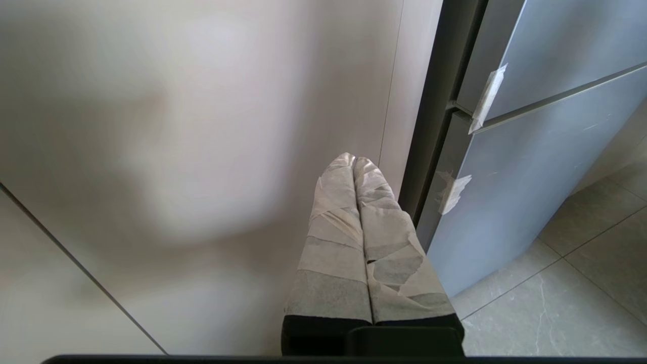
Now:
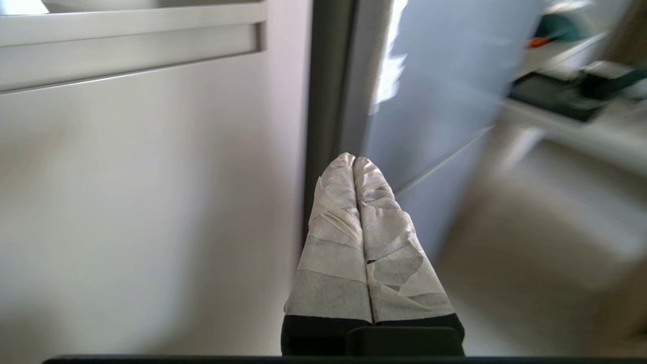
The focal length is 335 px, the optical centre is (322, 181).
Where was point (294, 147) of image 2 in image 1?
[430, 25]
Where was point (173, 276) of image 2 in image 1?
[293, 141]
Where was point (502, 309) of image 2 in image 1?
[625, 294]
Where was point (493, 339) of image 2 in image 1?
[605, 323]
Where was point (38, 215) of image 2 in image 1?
[199, 31]
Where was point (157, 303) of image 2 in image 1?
[276, 165]
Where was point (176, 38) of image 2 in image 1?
out of view
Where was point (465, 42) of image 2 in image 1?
out of view
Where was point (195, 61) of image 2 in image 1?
out of view
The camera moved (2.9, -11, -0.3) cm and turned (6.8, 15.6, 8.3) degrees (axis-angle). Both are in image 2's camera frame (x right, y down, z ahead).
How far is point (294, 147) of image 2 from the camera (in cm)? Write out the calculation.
Same point in image 1: (430, 25)
Lens distortion: small
Corrected for the turn = (430, 25) rotated by (-6.8, -15.6, -8.3) degrees = (314, 70)
Disparity in y = 70 − 147 = -77 px
Pixels from centre = 70 − 181 = -111 px
Depth = (focal length × move down − pixels from centre × move ahead) / disparity = (335 × (-11) − (-111) × (-0.3)) / (-77) = (-3685 − 33.3) / (-77) = -3718.3 / (-77) = 48.3 cm
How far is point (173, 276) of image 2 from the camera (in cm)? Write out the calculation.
Same point in image 1: (293, 141)
Lens distortion: small
Corrected for the turn = (293, 141) rotated by (-6.8, -15.6, -8.3) degrees = (194, 192)
Disparity in y = 192 − 276 = -84 px
Pixels from centre = 192 − 181 = 11 px
Depth = (focal length × move down − pixels from centre × move ahead) / disparity = (335 × (-11) − 11 × (-0.3)) / (-84) = (-3685 − (-3.3)) / (-84) = -3681.7 / (-84) = 43.8 cm
